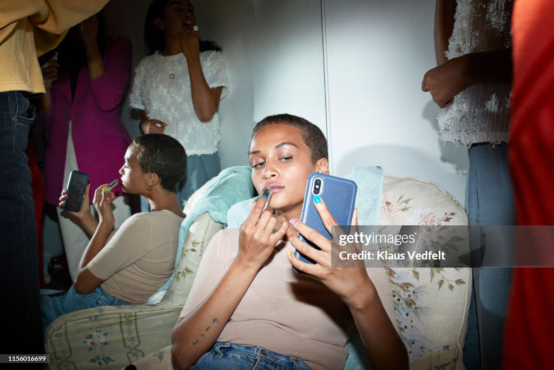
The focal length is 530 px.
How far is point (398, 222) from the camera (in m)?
1.509
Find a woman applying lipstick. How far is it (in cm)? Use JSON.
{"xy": [135, 239], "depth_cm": 186.7}
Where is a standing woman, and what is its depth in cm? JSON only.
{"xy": [85, 119], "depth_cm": 216.9}
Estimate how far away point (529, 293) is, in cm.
73.9
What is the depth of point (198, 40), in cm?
202.1
